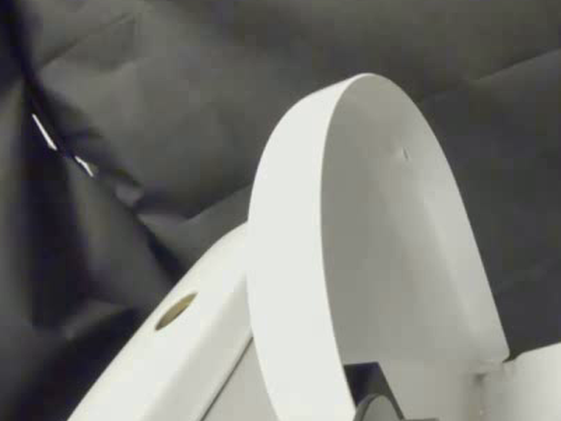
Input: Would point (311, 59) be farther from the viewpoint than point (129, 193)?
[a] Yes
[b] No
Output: [b]
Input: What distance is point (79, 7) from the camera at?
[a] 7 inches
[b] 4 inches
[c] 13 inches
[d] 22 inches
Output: [d]
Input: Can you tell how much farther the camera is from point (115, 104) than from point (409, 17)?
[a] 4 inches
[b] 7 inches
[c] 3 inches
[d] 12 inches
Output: [a]
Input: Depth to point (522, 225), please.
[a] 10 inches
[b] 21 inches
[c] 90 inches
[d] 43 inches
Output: [b]
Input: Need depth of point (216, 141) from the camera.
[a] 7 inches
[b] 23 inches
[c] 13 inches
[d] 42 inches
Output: [b]
